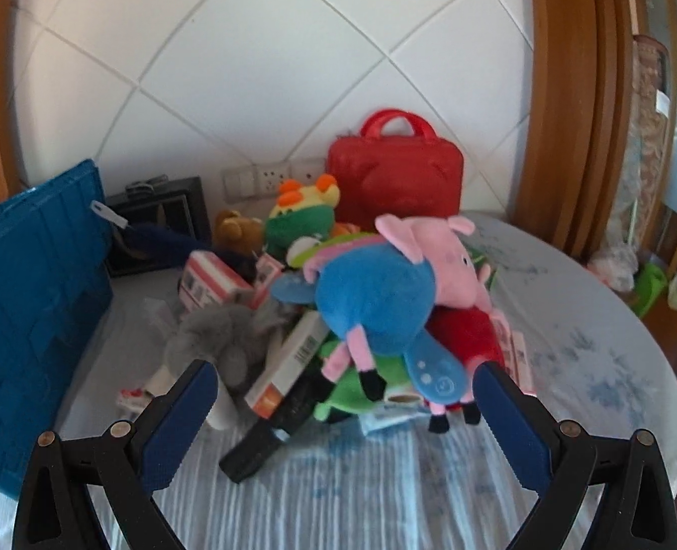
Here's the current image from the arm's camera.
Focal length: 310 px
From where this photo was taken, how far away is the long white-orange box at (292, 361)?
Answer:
12.4 inches
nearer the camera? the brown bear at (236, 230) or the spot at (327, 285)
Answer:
the spot at (327, 285)
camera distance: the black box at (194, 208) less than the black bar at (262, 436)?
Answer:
no
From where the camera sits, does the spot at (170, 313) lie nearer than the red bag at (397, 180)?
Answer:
yes
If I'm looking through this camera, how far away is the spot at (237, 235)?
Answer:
19.5 inches
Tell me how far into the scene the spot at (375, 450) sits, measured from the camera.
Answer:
12.1 inches
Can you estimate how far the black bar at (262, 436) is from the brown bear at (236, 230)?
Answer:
13.0 inches
